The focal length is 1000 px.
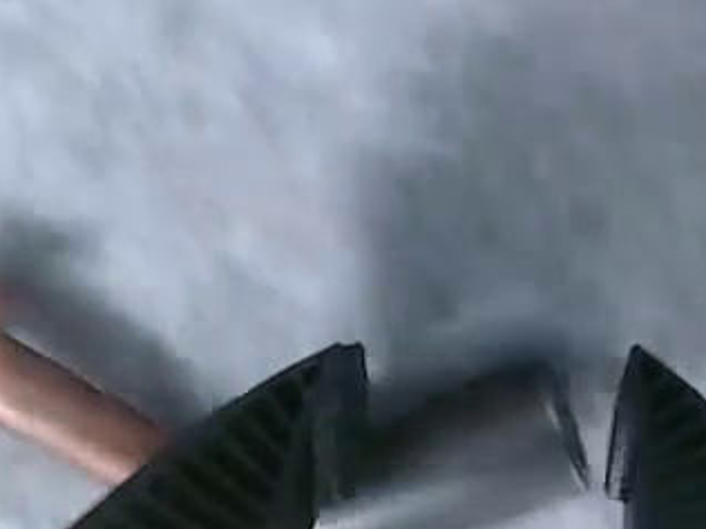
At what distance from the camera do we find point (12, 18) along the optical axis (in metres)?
0.118

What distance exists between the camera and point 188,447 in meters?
0.108

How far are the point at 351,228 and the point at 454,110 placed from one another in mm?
20

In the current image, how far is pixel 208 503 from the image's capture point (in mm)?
102

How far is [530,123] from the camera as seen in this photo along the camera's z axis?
0.117m

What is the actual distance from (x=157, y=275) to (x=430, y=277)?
0.034m

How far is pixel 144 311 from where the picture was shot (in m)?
0.132

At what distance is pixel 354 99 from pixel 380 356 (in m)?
0.035

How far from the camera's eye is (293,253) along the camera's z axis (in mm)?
127

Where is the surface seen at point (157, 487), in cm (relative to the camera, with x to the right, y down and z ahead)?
(-1.9, 2.2, 10.3)

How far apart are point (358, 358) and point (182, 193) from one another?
30 millimetres

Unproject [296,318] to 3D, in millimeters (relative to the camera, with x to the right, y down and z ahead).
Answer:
(-7, 7, 131)

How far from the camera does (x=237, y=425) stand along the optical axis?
4.38 inches

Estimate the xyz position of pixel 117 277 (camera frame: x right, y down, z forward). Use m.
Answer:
(-0.029, 0.002, 0.131)

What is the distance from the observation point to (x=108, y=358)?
13.6 cm

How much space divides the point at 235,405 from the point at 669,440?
47mm

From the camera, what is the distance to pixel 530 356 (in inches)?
5.12
